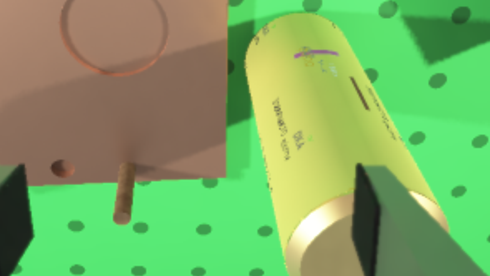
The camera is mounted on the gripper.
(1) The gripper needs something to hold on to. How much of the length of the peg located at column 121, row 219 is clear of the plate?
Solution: 1.5 inches.
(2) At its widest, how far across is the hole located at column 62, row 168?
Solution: 0.5 inches.
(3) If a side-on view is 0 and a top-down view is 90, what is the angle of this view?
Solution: 53 deg.
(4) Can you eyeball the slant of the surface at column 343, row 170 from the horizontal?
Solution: 90 deg.
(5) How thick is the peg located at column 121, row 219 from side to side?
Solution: 0.3 inches.
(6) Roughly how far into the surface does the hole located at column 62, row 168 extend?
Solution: 0.2 inches.
